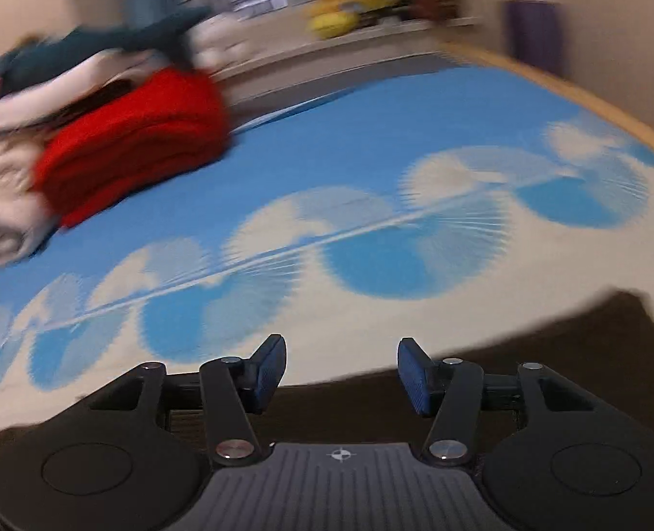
foreground pick, point 364,140 vs point 312,79 ... point 364,140
point 136,298-point 505,104 closer to camera ... point 136,298
distance camera to point 336,469 ... 0.053m
point 214,237 camera depth ... 0.615m
